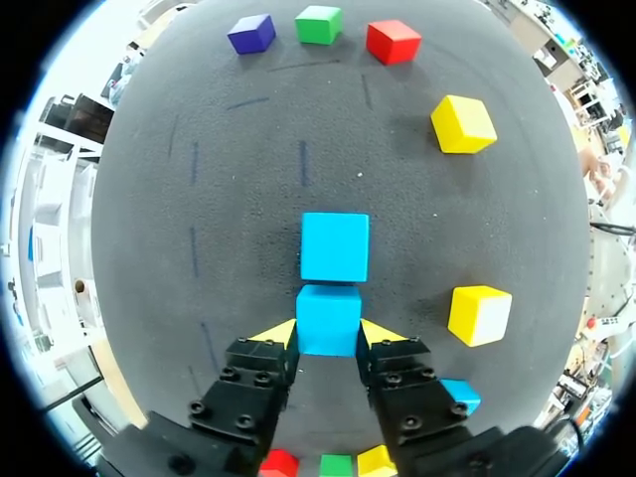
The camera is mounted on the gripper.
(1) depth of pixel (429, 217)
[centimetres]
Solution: Around 11.8 cm.
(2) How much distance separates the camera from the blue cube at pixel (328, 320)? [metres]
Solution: Around 0.095 m.
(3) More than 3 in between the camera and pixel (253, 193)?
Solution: Yes.
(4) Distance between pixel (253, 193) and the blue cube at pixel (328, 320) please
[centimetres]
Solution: Around 8.7 cm.
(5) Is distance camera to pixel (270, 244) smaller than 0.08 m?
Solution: No.
